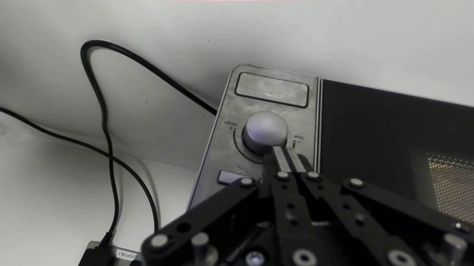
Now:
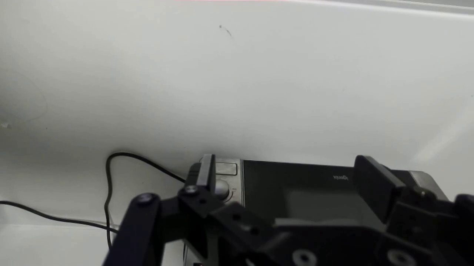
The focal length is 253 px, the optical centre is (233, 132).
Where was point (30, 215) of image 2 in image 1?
[23, 124]
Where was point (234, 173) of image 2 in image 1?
[303, 104]
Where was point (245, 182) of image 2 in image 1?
[322, 125]
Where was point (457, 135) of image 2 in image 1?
out of view
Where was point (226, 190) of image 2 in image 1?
[283, 138]
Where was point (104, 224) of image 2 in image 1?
[106, 150]
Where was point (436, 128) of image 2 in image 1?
out of view
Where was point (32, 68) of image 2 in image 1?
out of view
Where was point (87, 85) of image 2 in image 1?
out of view
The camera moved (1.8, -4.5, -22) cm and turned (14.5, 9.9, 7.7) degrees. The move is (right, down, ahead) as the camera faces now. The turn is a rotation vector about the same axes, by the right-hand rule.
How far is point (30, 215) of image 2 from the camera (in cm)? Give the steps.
In image 1: (23, 124)
Lens distortion: small
Corrected for the turn = (23, 124) rotated by (-14.5, -9.9, -7.7) degrees = (-71, 233)
Shift in x = -71 − 30 = -101 px
Pixels from centre = -71 − 233 = -304 px
Depth = (focal length × move right − pixels from centre × move ahead) / shift = (253 × 1.8 − (-304) × (-22)) / (-101) = (455.4 − 6688) / (-101) = -6232.6 / (-101) = 61.7 cm
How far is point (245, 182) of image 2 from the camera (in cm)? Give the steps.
In image 1: (322, 125)
Lens distortion: small
Corrected for the turn = (322, 125) rotated by (-14.5, -9.9, -7.7) degrees = (279, 180)
Shift in x = 279 − 245 = 34 px
Pixels from centre = 279 − 233 = 46 px
Depth = (focal length × move right − pixels from centre × move ahead) / shift = (253 × 1.8 − 46 × (-22)) / 34 = (455.4 − (-1012)) / 34 = 1467.4 / 34 = 43.2 cm
